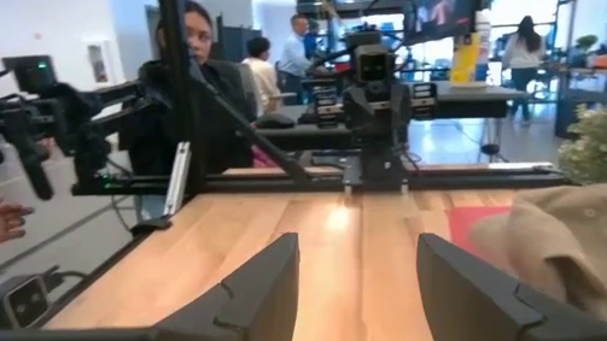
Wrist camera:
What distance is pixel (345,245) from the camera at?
About 54.5 centimeters

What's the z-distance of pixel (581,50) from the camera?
About 449.5 centimeters

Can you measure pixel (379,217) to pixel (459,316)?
About 56.2 centimeters

